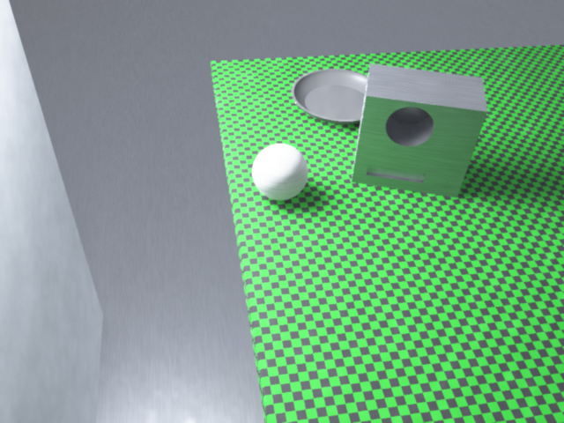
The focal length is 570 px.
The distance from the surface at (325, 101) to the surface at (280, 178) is 0.25 m.
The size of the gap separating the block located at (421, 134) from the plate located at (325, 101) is 0.04 m.
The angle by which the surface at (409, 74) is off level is 0°.
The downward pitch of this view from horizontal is 44°.
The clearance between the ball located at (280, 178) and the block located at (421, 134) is 0.06 m.
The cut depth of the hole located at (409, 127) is 0.05 m.
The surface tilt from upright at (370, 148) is 0°.
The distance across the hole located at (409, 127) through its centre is 0.05 m.
